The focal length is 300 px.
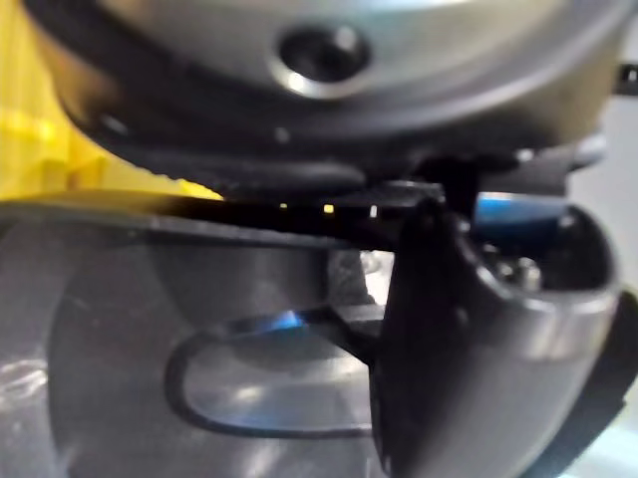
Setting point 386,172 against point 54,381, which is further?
point 54,381

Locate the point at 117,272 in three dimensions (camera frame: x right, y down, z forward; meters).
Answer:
(-0.104, 0.007, 0.143)

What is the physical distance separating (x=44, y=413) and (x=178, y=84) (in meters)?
0.193

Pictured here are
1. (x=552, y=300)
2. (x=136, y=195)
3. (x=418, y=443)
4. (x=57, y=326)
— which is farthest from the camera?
(x=57, y=326)

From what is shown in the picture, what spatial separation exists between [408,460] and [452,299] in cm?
4.3

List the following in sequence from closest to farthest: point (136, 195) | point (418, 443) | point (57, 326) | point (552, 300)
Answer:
1. point (552, 300)
2. point (418, 443)
3. point (136, 195)
4. point (57, 326)

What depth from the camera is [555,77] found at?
0.147 feet

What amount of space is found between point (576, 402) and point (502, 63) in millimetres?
117

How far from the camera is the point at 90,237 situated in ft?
0.431

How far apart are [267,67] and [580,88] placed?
50 mm

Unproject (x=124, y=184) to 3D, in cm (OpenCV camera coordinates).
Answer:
(-9.9, -3.5, 14.0)

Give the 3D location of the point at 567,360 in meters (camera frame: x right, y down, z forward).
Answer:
(0.038, 0.017, 0.047)

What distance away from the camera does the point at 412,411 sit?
69mm

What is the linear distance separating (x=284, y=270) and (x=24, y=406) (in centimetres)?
15.3

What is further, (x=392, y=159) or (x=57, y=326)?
(x=57, y=326)

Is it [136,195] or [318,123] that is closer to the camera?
[318,123]

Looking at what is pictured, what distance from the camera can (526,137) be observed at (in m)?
0.050

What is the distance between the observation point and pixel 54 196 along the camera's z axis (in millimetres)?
88

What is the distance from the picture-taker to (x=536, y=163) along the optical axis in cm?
5.4

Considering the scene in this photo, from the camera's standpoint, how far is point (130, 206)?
0.088 meters

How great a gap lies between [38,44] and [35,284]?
0.133 meters

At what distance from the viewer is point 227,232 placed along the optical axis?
3.44 inches

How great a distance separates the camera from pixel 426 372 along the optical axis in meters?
0.063
